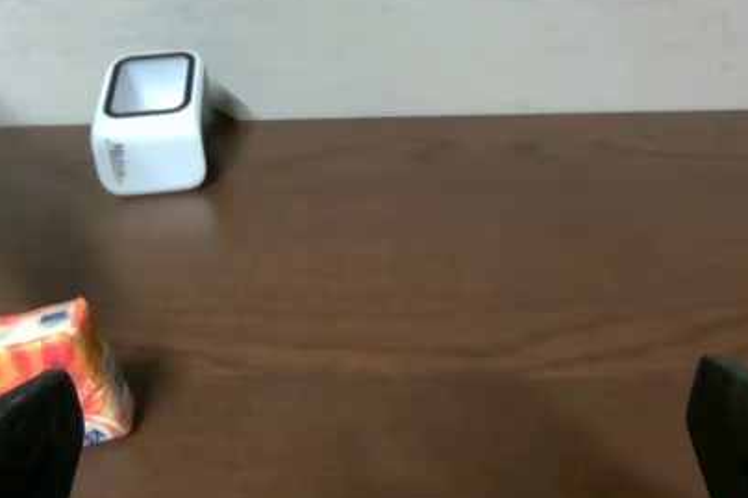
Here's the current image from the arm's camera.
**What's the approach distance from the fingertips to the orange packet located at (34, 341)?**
133 millimeters from the fingertips.

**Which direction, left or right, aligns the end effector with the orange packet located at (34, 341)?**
Left, no doubt.

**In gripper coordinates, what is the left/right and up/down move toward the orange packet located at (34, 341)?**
Go 147 millimeters left and 90 millimeters down.

